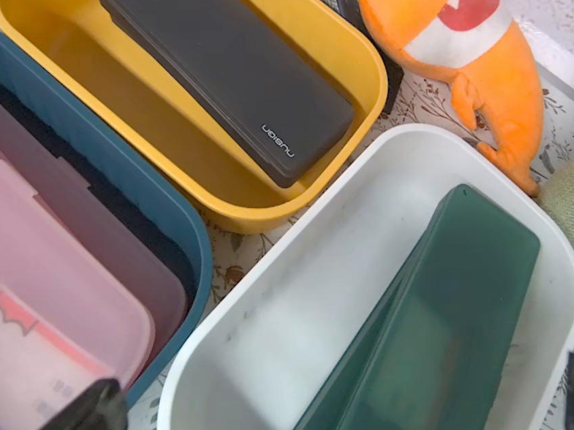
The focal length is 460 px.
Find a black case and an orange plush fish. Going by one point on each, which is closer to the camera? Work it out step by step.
Black case: pixel (236, 66), depth ≈ 30.9 cm
Orange plush fish: pixel (440, 22), depth ≈ 35.2 cm
Comparison: 30.9 < 35.2
Closer: black case
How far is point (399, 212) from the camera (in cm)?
35.1
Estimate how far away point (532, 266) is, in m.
0.300
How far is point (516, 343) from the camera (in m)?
0.305
